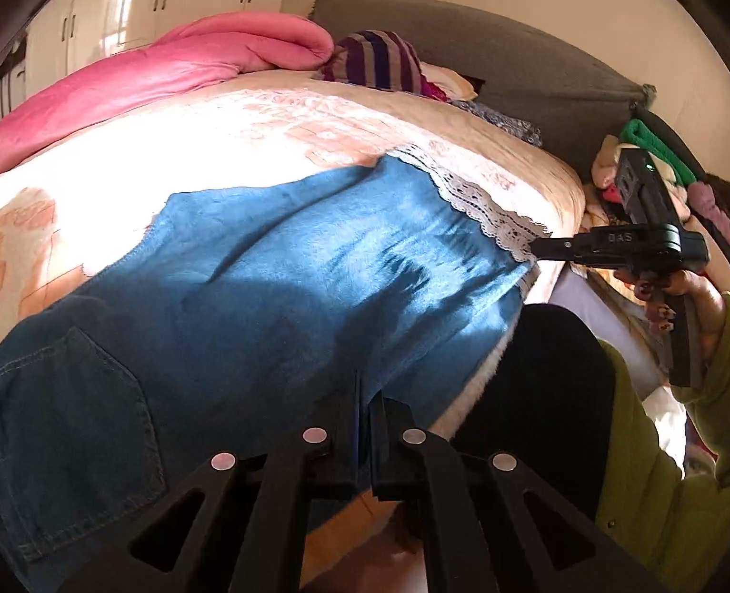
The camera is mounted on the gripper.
**Locate any pants with one point. (Use 'N/A' if it's out of view.)**
(279, 278)

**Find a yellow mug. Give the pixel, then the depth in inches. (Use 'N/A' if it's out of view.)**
N/A

**Say which is nearer to the lens: the spot at pixel (417, 365) or the spot at pixel (173, 156).**
The spot at pixel (417, 365) is nearer.

**So how far away from us is the spot at pixel (546, 242) in this picture? Round it.**
Roughly 9 inches.

